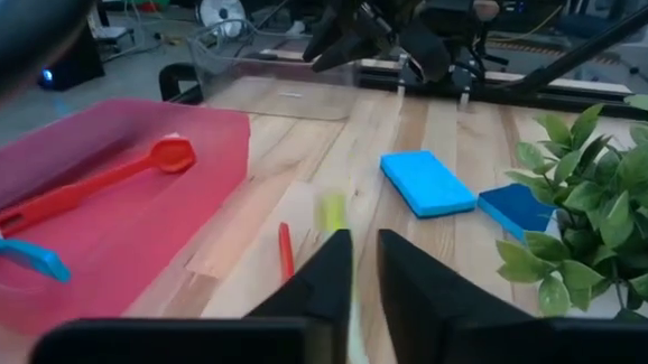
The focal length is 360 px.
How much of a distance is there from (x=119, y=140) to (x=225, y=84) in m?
0.18

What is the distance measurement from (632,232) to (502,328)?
0.622 ft

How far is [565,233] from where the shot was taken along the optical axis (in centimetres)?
21.2

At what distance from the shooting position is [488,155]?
454 mm

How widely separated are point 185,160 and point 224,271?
16.5 cm

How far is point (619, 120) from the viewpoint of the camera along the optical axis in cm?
54.0

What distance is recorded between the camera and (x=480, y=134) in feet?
1.64

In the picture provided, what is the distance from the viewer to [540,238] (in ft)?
0.66

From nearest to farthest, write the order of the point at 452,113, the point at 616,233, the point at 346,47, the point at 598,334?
the point at 598,334 < the point at 616,233 < the point at 346,47 < the point at 452,113

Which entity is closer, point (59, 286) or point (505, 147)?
point (59, 286)

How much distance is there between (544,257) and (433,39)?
22.3 cm

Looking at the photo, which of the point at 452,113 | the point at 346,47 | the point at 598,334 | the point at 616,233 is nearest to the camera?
the point at 598,334

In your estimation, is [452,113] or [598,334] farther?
[452,113]

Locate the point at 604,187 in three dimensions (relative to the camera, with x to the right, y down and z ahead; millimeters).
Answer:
(143, 3, 180)

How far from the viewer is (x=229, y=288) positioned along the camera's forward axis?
0.916 ft

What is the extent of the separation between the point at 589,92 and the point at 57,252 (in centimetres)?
74.1

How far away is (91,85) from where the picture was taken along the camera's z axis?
119.74 inches

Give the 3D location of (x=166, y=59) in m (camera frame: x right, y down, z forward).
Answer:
(-1.548, -1.202, 3.601)

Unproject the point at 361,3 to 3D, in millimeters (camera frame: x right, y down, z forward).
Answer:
(35, -166, 338)

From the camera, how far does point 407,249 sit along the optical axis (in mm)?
88

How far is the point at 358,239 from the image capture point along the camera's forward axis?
0.33 m

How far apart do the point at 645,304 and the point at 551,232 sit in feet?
0.20

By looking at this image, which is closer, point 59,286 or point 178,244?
point 59,286
